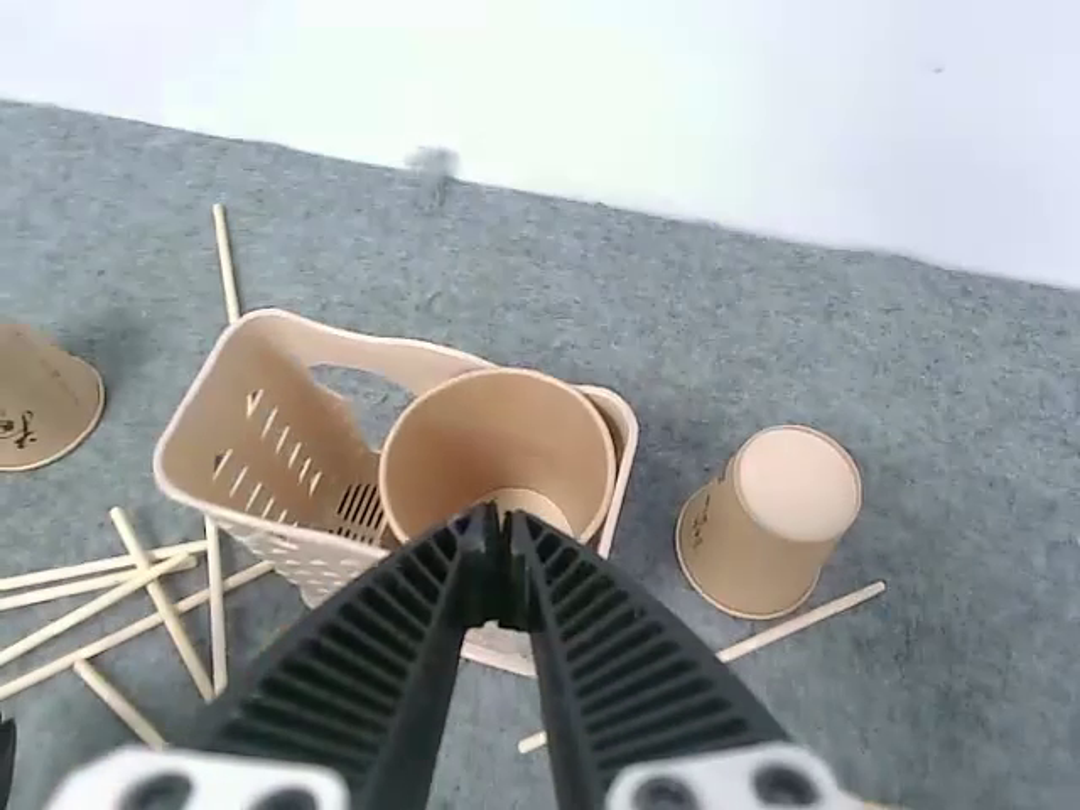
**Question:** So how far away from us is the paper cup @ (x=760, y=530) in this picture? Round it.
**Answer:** 31 centimeters

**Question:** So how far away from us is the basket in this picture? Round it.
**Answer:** 30 centimeters

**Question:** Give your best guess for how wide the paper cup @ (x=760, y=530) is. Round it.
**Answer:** 6 centimeters

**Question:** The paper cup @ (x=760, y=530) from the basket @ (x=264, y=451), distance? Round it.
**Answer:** 20 centimeters

